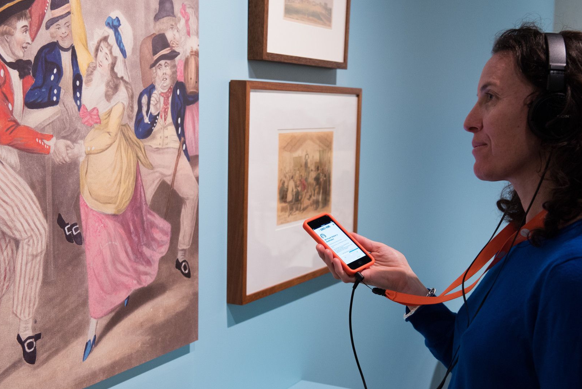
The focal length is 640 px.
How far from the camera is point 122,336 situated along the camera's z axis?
1.24m

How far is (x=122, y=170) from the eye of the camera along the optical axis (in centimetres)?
121

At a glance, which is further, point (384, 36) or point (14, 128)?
point (384, 36)

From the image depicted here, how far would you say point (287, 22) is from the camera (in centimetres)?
164

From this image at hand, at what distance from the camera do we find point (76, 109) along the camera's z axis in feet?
3.63

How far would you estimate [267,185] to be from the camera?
5.38 ft

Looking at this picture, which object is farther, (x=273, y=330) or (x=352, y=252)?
(x=273, y=330)

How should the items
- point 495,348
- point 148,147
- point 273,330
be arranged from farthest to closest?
point 273,330, point 148,147, point 495,348

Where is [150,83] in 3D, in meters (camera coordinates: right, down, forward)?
(-0.28, -0.22, 1.26)

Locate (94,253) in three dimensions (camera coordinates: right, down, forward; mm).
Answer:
(-356, 107, 1161)

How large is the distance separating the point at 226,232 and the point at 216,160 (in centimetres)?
18

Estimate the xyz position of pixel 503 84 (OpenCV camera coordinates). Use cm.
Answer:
(33, -17, 99)

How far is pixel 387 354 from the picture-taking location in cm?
249

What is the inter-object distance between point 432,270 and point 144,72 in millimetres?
1877

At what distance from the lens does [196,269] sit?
1430mm

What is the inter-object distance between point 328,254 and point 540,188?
1.56 feet

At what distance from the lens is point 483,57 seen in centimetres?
300

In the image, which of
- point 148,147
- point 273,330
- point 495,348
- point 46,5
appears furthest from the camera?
point 273,330

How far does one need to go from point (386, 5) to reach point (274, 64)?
28.3 inches

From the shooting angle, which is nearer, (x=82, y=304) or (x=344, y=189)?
(x=82, y=304)

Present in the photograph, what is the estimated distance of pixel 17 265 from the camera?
102 cm

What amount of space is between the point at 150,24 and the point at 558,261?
0.86 meters

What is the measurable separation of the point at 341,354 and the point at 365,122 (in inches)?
30.9
